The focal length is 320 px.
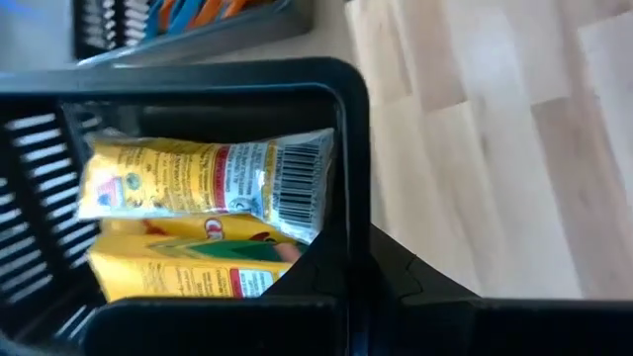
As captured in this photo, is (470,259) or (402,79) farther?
(402,79)

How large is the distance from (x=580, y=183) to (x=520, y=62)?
0.11 m

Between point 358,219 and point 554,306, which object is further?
point 358,219

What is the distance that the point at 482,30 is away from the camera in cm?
28.0

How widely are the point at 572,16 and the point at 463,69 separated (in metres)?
0.09

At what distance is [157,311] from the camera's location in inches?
1.37

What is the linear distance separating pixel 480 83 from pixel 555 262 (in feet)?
0.53

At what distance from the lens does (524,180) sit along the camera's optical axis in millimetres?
268

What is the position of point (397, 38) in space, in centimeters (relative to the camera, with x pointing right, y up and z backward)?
(7.7, 13.9, -31.1)

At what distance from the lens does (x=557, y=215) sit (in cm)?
25.9

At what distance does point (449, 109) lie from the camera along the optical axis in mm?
292

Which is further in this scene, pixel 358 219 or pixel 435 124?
pixel 435 124

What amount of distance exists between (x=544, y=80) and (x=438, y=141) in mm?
95

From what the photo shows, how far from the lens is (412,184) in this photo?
1.006 feet

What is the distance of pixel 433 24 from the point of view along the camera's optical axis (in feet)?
0.97

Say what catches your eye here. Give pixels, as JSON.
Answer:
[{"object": "yellow-and-white packets", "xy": [203, 178]}]

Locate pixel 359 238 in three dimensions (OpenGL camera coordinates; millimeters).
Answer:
(10, -14, -78)

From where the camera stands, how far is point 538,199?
0.865 ft
